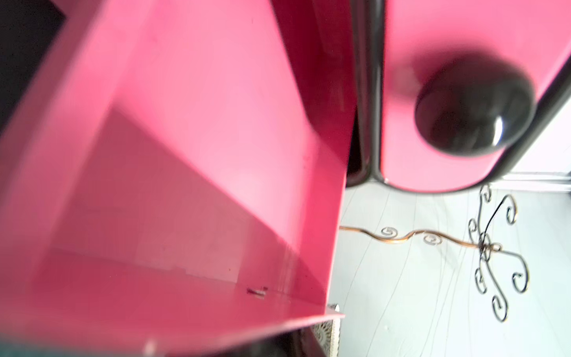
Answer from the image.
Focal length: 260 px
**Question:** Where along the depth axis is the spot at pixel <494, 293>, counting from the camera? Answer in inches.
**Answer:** 26.9 in

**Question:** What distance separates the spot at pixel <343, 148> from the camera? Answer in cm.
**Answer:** 16.5 cm

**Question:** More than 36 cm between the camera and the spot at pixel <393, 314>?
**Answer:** yes

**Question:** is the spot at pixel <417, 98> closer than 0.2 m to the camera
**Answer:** yes

